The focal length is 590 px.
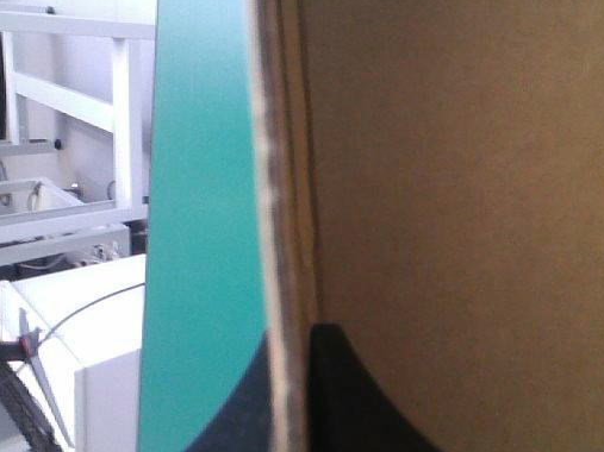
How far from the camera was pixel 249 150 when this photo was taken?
1.304ft

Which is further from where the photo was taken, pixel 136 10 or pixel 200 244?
pixel 136 10

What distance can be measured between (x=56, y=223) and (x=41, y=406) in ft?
1.671

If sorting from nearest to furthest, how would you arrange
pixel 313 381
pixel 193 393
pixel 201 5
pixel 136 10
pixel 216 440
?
pixel 216 440 < pixel 313 381 < pixel 201 5 < pixel 193 393 < pixel 136 10

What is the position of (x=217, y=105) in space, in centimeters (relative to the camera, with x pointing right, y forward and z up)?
(-6.0, 41.4, 8.6)

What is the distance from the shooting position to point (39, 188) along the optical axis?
2.524 metres

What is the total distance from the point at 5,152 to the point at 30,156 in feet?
0.330

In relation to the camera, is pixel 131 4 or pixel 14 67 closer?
pixel 131 4

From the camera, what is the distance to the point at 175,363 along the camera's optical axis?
529 millimetres

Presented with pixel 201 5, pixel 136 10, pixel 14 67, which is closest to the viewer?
pixel 201 5

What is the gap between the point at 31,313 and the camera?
140.3cm

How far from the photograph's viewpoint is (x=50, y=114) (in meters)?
2.417

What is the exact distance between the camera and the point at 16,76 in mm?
2237

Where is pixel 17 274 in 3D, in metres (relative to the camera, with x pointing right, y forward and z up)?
(-0.964, 2.010, -0.163)

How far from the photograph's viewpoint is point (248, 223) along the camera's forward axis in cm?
41.4

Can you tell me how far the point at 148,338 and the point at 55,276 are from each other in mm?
1132

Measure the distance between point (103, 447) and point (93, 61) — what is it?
4.221ft

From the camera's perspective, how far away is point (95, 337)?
132.6 centimetres

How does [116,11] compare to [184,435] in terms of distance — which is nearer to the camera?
[184,435]

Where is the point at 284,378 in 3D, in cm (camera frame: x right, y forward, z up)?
(-0.3, 9.5, -2.5)

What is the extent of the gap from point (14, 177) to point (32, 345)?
1716mm

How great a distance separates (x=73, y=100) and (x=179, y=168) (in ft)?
5.342

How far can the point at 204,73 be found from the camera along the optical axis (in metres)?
0.417
